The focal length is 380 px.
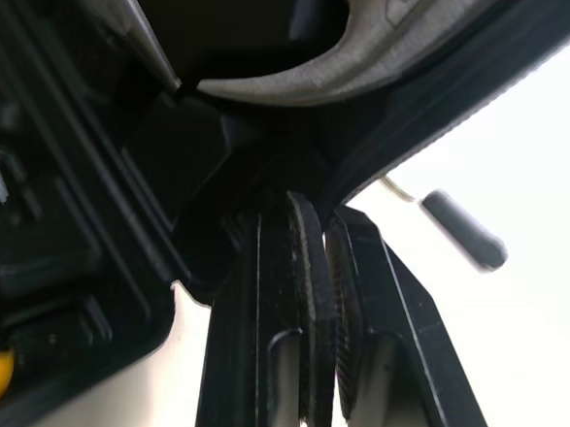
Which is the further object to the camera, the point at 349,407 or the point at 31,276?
the point at 31,276

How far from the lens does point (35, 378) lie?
0.297 feet

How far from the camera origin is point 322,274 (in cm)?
6.4

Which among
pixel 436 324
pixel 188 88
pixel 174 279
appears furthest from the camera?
pixel 174 279

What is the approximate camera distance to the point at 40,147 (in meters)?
0.111

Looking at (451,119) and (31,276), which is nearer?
(451,119)

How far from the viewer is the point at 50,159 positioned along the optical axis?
0.111m

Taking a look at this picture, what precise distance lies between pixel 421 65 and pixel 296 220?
3.4cm

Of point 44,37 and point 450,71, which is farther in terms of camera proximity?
point 44,37

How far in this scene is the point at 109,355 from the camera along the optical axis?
0.334 feet

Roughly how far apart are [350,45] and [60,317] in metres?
0.100

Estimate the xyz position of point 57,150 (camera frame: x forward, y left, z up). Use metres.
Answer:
(0.111, 0.067, 0.019)

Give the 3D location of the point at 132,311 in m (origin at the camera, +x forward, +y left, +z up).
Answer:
(0.110, 0.044, -0.028)

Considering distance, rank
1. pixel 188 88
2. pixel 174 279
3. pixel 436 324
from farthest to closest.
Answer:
pixel 174 279
pixel 188 88
pixel 436 324

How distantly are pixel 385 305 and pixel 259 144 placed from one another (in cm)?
4.9

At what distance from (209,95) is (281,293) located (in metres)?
0.055

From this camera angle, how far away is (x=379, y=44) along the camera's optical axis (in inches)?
2.48

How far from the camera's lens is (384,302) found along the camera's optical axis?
0.062m

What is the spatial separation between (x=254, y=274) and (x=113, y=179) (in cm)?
7.0

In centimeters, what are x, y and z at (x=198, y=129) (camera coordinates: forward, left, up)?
(9.7, 2.2, 2.1)

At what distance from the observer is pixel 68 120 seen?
0.365 ft

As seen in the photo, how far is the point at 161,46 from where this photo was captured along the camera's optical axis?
0.296 feet

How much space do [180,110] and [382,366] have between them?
76 millimetres
